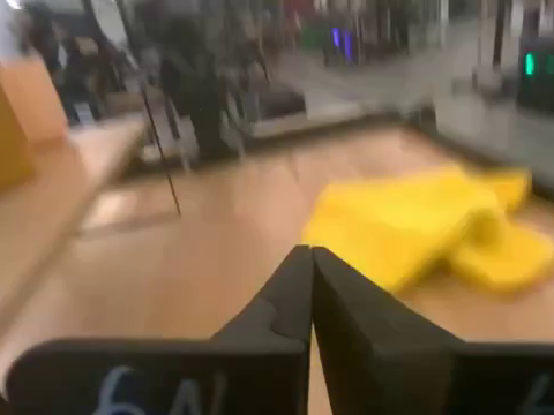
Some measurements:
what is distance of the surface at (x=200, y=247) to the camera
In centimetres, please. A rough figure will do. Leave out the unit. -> 46
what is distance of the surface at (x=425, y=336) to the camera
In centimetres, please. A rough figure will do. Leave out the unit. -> 6
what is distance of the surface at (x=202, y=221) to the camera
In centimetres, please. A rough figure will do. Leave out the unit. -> 53
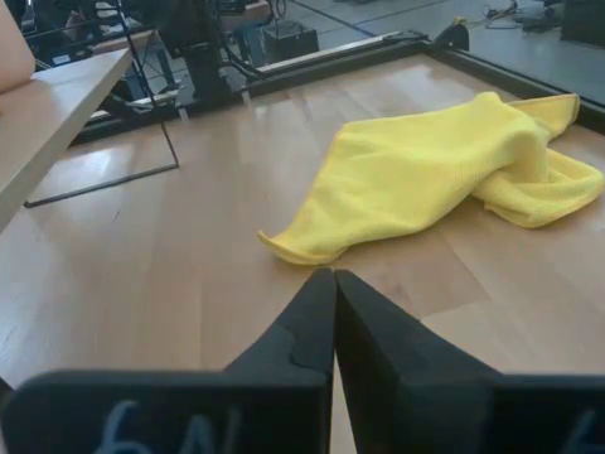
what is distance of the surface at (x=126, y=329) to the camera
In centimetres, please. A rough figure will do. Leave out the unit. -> 30
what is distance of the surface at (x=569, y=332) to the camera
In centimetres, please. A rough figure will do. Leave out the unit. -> 23
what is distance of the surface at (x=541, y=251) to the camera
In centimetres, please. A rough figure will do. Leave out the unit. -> 28
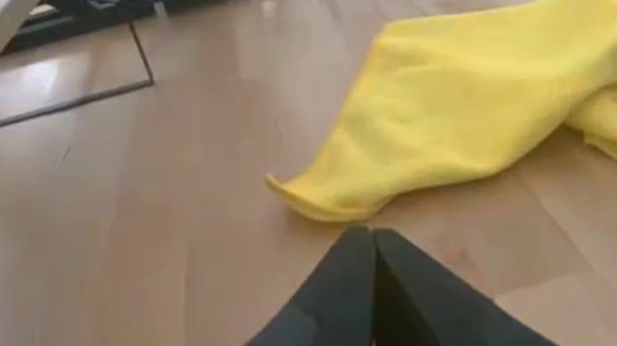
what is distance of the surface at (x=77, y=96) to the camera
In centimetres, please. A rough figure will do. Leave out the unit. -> 54
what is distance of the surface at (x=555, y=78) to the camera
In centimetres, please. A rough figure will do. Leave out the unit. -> 31
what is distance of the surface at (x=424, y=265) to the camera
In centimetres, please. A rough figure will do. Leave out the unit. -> 9
